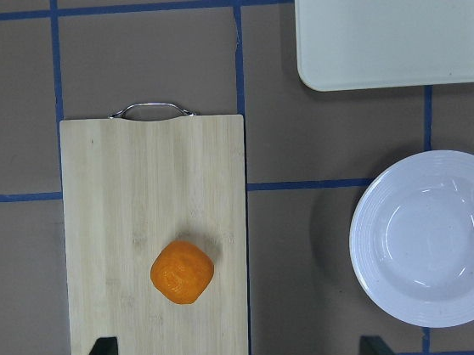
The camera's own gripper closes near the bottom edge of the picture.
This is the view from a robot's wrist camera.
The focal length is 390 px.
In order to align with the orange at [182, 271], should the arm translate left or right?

That's left.

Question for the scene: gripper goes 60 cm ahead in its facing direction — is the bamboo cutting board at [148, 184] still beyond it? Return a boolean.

False

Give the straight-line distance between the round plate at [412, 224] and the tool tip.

Something like 44.1 cm.

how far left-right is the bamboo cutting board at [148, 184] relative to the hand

Should be 8.7 cm left.

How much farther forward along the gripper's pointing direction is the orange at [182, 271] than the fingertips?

The orange at [182, 271] is 29.9 cm ahead.

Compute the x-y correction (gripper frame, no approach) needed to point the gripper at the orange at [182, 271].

Go 3.9 cm left and 5.2 cm down.

